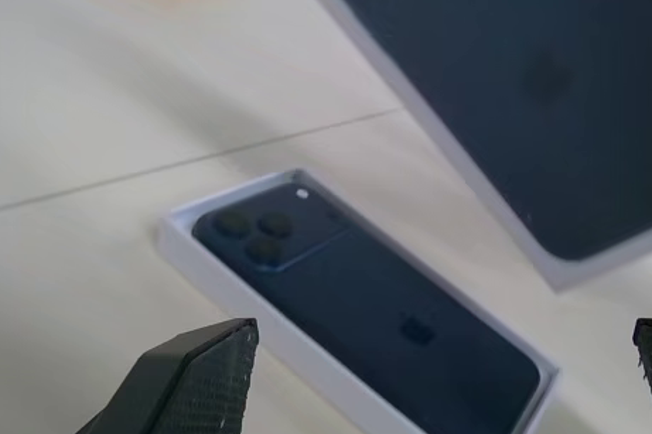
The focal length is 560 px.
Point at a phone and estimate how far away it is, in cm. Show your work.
Position in the image: (423, 352)
Edges: (240, 201), (515, 426)
Apparent size = √((515 - 240)² + (426 - 201)²) = 355 px
True size ≈ 15.3 cm
Distance from the camera = focal length · true size / apparent size = 560 · 15.3 / 355 = 24.1 cm
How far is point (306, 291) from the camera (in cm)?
22.8
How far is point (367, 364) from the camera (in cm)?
21.4
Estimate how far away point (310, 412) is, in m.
0.21
